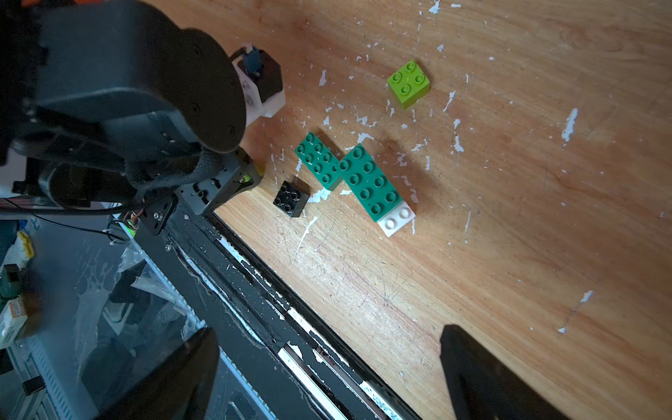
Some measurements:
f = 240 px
Input: What depth does the camera see the spot at (336, 184) at, in m? Answer in JSON.
Output: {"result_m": 0.276}
Input: What depth does the camera see the spot at (513, 211) at, in m? Answer in JSON.
Output: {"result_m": 0.220}
Input: What depth does the camera see the spot at (102, 70) at, in m? Answer in JSON.
Output: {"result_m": 0.101}
Input: What depth does the camera see the spot at (572, 330) at, in m? Answer in JSON.
Output: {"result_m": 0.200}
Input: What depth does the camera see the spot at (570, 135) at, in m? Answer in JSON.
Output: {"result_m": 0.210}
Input: What depth does the camera see the spot at (148, 246) at, in m? Answer in JSON.
Output: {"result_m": 0.393}
Input: How far from the camera would you say the spot at (518, 363) is, in m? Answer in JSON.
Output: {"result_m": 0.211}
